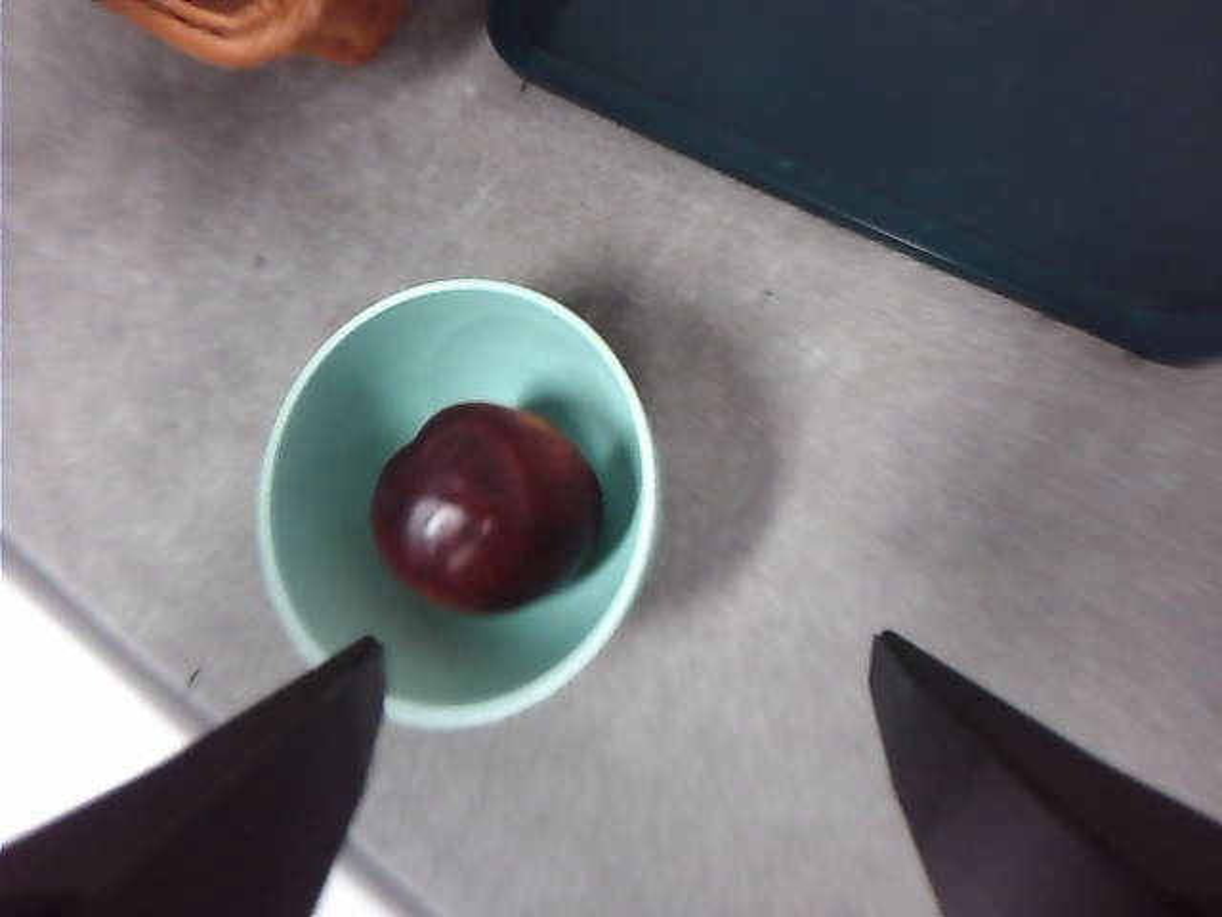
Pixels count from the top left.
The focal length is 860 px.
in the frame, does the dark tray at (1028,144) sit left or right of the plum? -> right
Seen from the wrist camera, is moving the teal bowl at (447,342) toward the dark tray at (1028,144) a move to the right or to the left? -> right
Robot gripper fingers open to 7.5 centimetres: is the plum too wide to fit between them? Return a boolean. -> False
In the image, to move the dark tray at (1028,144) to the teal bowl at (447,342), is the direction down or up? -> down
